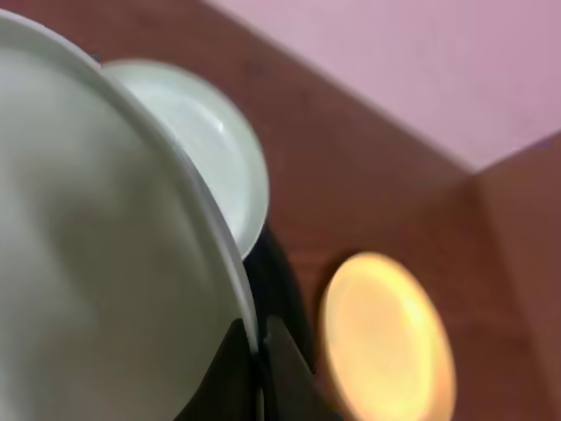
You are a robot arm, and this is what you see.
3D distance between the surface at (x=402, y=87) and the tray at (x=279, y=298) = 43.6 cm
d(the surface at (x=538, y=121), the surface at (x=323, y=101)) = 38.8 cm
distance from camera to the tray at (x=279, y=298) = 33.6 cm
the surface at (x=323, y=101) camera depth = 55.2 cm
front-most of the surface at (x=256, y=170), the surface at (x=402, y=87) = the surface at (x=256, y=170)
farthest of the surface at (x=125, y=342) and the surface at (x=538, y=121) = the surface at (x=538, y=121)
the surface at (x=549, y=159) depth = 67.7 cm
